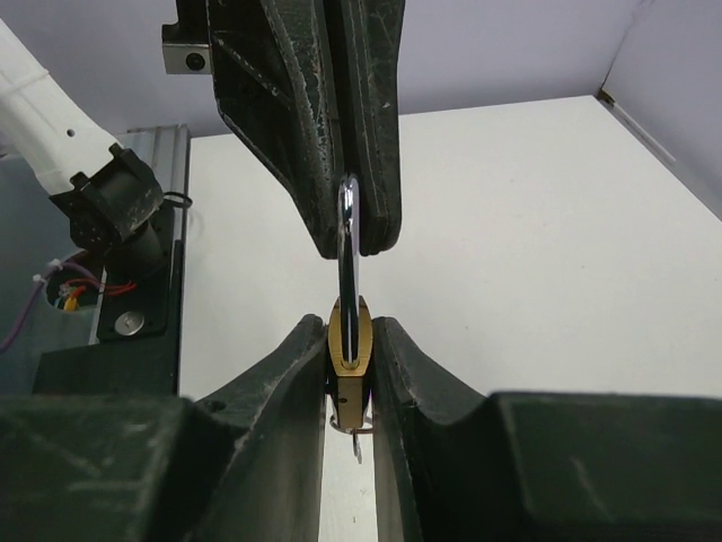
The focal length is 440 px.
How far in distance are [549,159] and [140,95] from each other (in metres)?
0.624

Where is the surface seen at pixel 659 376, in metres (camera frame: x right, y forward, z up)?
(0.303, 0.440, -0.109)

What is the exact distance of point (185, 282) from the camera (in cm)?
51.5

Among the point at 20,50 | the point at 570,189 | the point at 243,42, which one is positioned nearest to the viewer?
the point at 243,42

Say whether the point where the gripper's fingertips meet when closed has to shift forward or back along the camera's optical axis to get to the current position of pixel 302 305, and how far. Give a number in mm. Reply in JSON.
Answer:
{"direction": "forward", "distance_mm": 345}

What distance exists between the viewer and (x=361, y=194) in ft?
0.342

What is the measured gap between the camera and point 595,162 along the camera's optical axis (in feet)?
2.167

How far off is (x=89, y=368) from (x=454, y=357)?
1.206 ft

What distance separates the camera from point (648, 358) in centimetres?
45.3

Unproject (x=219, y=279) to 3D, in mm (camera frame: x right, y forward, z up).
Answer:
(-162, 517, -14)

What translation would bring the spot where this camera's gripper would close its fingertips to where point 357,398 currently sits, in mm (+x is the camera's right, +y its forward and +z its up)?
(2, -30, -17)

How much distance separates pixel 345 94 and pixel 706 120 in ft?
2.434

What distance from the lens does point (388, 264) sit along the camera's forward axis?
1.739 feet

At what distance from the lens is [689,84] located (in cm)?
64.1

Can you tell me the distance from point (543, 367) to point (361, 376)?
38.7cm

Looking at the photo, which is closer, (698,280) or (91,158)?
(91,158)

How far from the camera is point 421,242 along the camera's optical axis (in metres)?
0.555

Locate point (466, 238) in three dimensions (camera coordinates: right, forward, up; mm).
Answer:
(136, 558, 36)

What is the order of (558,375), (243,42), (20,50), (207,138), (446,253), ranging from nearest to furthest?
(243,42)
(20,50)
(558,375)
(446,253)
(207,138)

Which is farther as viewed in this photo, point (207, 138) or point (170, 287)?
point (207, 138)

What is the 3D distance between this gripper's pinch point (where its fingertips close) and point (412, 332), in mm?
332

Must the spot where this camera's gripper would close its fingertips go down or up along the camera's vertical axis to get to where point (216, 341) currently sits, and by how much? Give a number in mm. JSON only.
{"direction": "down", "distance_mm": 59}

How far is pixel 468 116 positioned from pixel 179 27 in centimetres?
66.0

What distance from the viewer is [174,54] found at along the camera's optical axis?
0.145 metres

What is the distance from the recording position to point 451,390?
81 millimetres

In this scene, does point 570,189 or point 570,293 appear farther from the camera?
point 570,189
